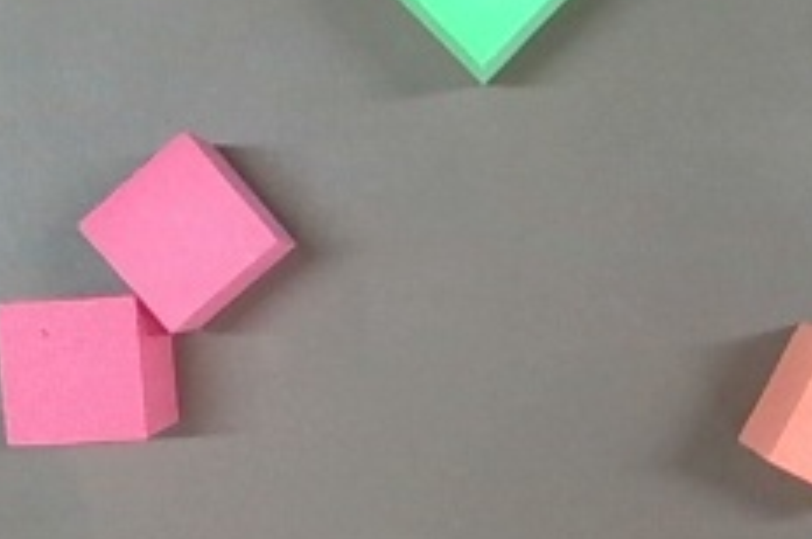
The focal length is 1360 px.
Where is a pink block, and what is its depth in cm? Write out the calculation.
Position in the image: (183, 229)
Opposite edges: (134, 172), (236, 291)
Size in the image = sqrt((236 - 134)**2 + (291 - 172)**2) = 157 px
Actual size ~ 6.4 cm
Distance from the camera = focal length * actual size / size in the image = 1360 * 6.4 / 157 = 55.4 cm
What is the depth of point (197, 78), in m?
0.605
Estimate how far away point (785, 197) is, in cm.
60.3
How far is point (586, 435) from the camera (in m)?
0.621
